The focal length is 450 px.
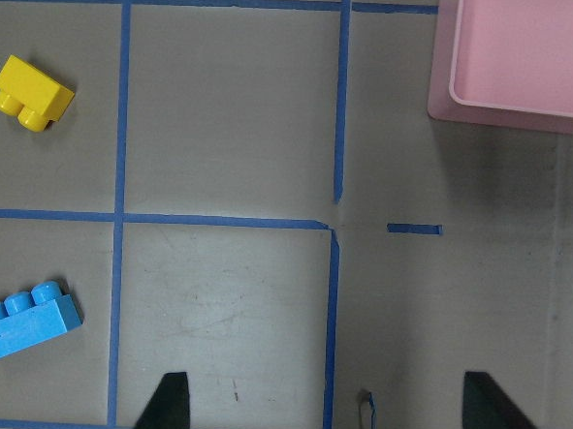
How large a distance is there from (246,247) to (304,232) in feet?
0.219

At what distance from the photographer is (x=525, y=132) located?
19.15 inches

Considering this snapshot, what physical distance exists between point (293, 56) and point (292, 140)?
0.093m

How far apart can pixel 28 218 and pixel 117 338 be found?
16.8 cm

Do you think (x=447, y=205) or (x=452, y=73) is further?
(x=447, y=205)

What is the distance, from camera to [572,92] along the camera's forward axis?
48.3 cm

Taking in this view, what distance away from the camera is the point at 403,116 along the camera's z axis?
491mm

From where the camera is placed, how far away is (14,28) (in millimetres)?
505

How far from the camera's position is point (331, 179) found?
49.5 cm

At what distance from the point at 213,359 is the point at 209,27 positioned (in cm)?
36.9

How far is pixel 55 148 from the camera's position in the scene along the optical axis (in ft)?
1.658

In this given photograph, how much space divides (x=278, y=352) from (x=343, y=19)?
0.375m

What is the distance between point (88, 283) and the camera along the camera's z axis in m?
0.507

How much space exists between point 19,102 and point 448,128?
46.2 centimetres

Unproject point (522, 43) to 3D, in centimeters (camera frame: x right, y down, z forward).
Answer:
(25.7, -18.8, 48.4)

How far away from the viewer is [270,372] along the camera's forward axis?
50.1 centimetres

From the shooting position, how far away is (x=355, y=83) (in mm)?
492

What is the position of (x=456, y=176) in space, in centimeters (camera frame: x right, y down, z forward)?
(18.7, -4.2, 49.0)

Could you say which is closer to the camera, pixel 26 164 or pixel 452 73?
pixel 452 73

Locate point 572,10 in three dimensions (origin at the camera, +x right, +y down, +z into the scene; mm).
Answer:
(312, -223, 480)
